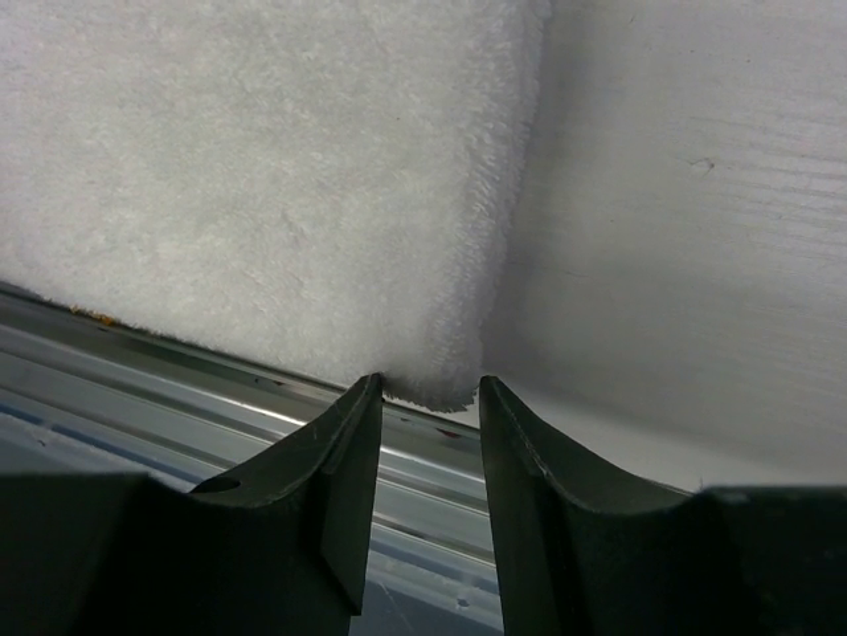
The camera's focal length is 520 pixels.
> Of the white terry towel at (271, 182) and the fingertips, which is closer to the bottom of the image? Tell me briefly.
The fingertips are nearer the bottom of the image than the white terry towel at (271, 182).
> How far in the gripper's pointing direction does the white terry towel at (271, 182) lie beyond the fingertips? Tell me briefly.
Approximately 24 millimeters.
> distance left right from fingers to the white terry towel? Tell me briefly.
Roughly 37 millimeters left.
